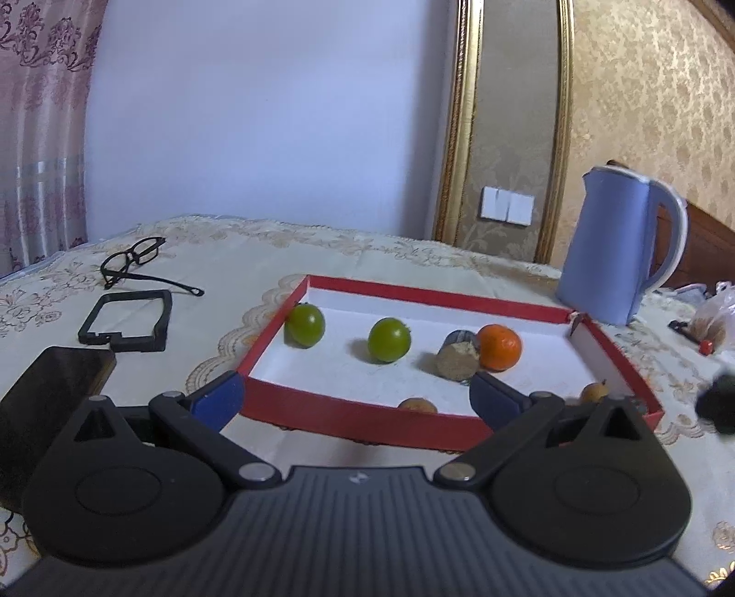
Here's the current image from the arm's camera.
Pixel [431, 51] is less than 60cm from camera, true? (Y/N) N
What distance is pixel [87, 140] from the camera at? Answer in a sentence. It's about 84.5cm away.
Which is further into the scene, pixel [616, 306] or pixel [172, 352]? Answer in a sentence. Pixel [616, 306] lies farther out.
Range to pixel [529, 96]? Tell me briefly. Close to 81.0cm.
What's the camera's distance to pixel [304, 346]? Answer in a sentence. Pixel [304, 346] sits about 28.5cm away.
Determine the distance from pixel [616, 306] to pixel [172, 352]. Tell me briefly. Estimated: 56.2cm.
